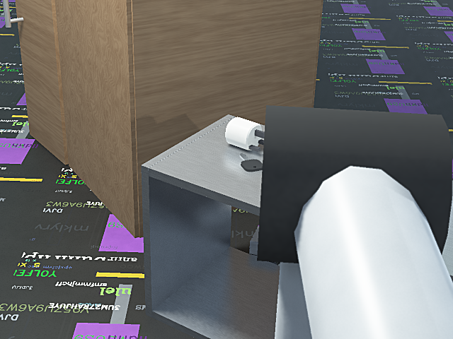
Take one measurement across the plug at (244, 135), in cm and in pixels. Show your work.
True span ≈ 3.7 cm
Edge pixels: (241, 147), (250, 121)
Apparent span = √((250 - 241)² + (147 - 121)²) = 28 px
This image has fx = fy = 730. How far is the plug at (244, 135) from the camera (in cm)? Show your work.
Distance from the camera = focal length · true span / apparent span = 730 · 3.7 / 28 = 96.5 cm
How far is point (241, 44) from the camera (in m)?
1.169
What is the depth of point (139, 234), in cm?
122.3
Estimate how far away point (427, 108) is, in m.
1.756
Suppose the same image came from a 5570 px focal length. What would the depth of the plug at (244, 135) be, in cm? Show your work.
Distance from the camera = focal length · true span / apparent span = 5570 · 3.7 / 28 = 736.0 cm
